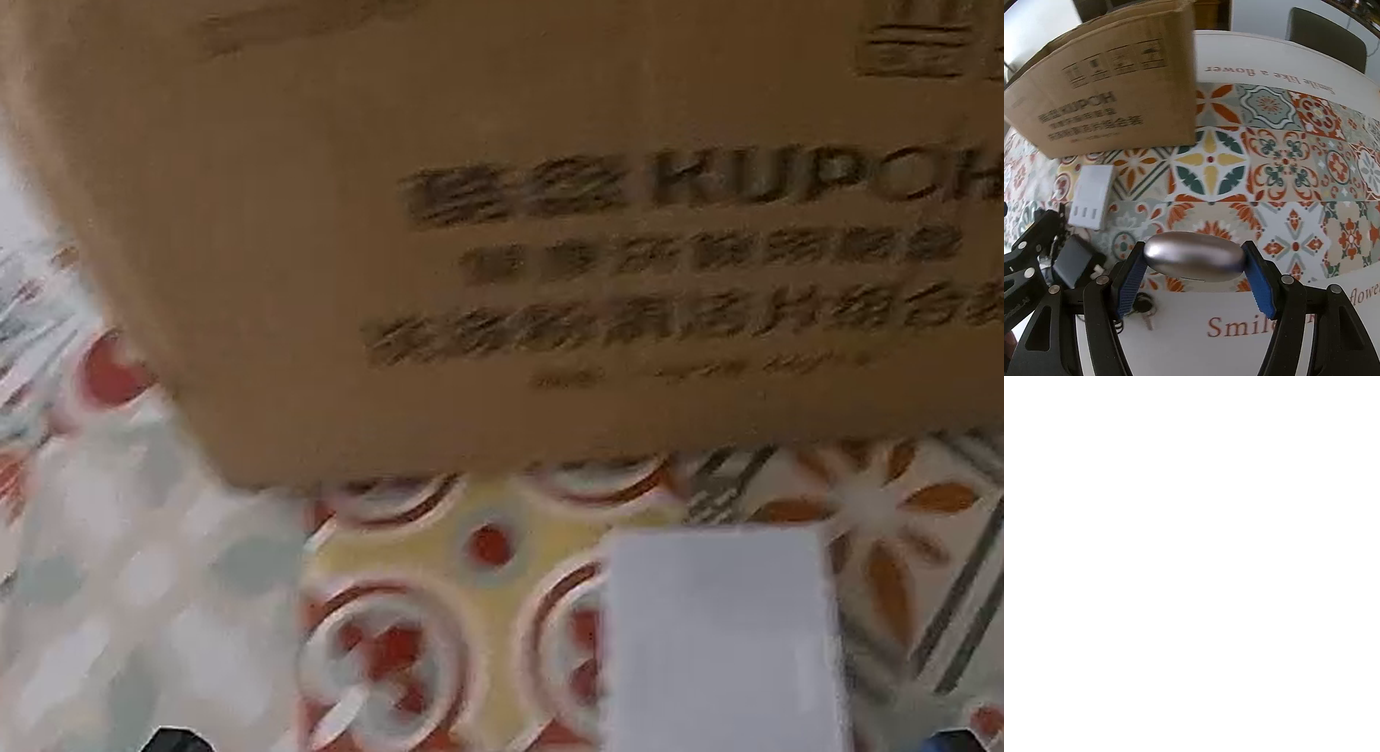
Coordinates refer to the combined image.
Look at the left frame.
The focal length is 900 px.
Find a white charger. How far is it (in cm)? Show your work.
Position in the image: (725, 712)
Edge pixels: (602, 714), (849, 700)
Span in the image = √((849 − 602)² + (714 − 700)²) = 247 px
Physical span ≈ 5.0 cm
Distance from the camera = focal length × physical span / span in the image = 900 × 5.0 / 247 = 18.2 cm
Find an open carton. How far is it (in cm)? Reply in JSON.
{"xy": [644, 85], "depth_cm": 12.0}
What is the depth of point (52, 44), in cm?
10.1
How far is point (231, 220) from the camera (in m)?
0.136
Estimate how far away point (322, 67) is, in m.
0.113
